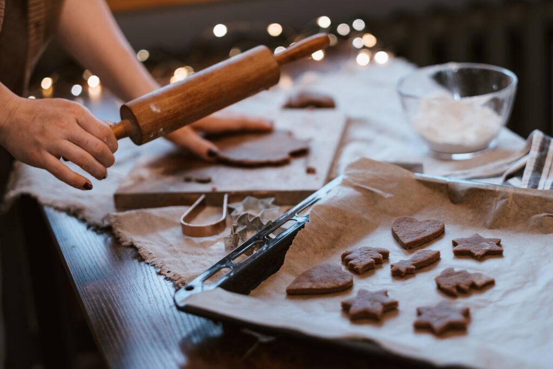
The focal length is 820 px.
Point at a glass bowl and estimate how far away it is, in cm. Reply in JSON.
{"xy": [458, 106], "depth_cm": 136.6}
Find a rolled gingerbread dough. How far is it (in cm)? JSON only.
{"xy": [260, 148], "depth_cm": 144.6}
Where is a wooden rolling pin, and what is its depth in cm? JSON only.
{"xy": [208, 91], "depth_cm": 126.0}
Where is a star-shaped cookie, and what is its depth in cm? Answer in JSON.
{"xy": [369, 304], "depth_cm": 98.1}
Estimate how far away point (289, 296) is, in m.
1.027
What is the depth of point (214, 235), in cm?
121.0
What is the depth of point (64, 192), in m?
1.376
